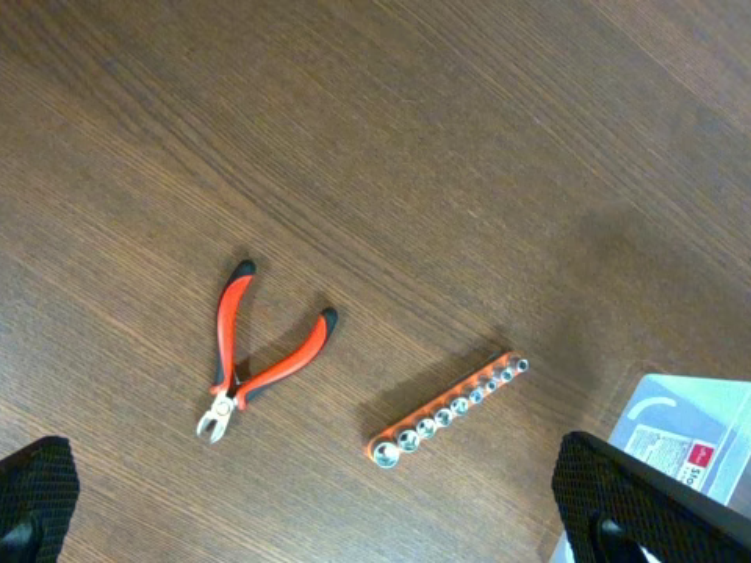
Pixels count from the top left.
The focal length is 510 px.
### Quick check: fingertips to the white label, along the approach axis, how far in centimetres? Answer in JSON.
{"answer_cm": 15.4}

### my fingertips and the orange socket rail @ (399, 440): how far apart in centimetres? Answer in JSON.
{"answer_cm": 24.0}

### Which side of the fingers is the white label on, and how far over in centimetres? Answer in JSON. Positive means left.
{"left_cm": -21.4}

